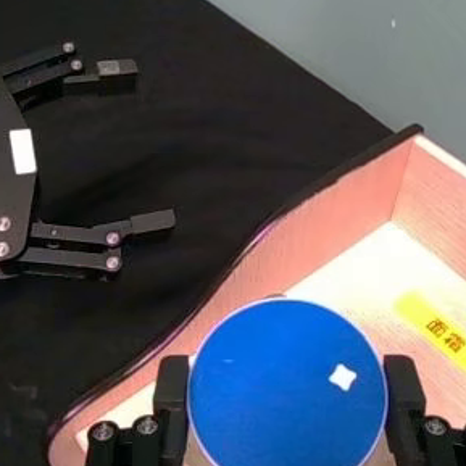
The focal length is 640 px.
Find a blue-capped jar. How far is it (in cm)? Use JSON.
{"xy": [287, 399], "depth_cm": 14.7}
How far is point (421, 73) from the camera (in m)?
0.456
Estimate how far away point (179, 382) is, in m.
0.149
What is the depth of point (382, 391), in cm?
14.8
